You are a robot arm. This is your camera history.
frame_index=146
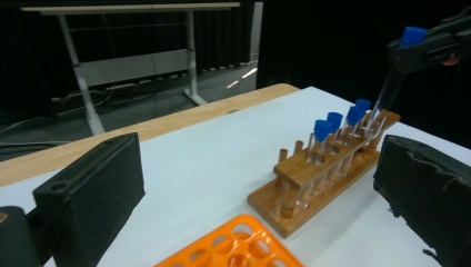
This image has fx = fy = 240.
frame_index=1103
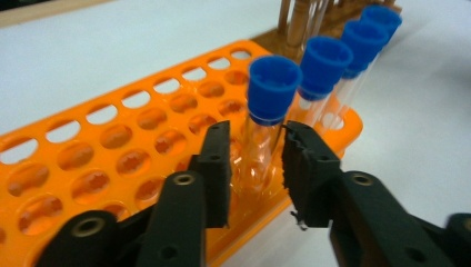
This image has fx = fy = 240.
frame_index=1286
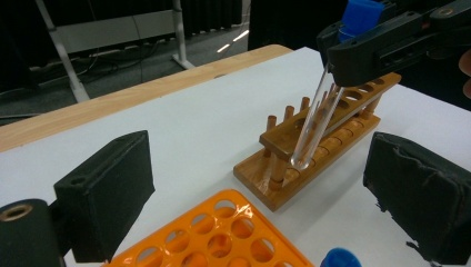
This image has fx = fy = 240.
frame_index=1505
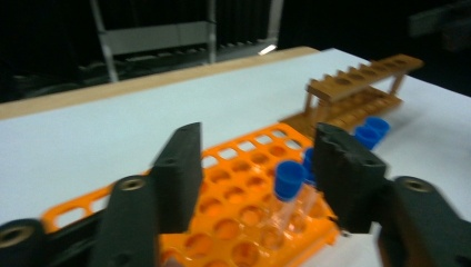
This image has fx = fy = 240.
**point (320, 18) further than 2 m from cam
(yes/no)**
No

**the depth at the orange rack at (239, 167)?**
0.23 m

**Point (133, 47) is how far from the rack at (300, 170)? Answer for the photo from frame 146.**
2.04 m

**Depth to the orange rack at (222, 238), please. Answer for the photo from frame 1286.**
0.19 m

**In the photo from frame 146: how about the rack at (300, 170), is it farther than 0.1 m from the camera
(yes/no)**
Yes

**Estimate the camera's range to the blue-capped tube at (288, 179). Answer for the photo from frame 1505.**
0.11 m

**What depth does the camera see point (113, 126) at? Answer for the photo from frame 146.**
1.62 m

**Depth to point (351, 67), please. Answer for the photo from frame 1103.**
0.10 m

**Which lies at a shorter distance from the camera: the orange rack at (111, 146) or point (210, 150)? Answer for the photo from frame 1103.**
Point (210, 150)

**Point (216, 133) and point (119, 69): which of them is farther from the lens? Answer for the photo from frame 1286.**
Point (119, 69)

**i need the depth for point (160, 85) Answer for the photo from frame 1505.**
0.49 m

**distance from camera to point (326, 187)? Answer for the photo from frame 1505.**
0.09 m

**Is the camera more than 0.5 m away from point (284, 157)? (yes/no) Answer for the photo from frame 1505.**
No

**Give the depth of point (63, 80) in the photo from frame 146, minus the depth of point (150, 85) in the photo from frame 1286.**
1.39 m

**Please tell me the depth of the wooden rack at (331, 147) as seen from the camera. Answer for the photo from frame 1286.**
0.31 m

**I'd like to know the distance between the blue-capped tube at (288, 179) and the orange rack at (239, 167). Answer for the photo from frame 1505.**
0.12 m

